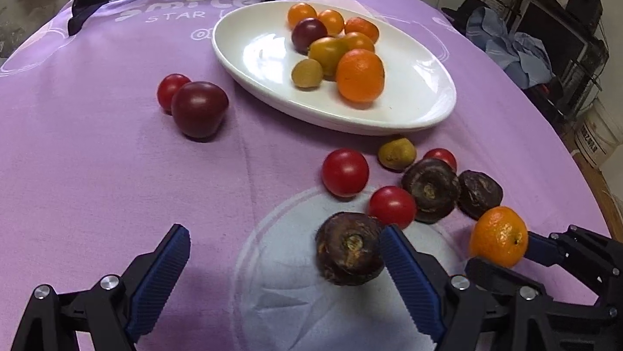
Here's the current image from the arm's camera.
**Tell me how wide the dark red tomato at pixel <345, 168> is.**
2.9 centimetres

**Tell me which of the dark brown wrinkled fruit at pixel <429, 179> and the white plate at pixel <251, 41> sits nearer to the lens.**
The dark brown wrinkled fruit

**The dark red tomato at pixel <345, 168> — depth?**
15.6 centimetres

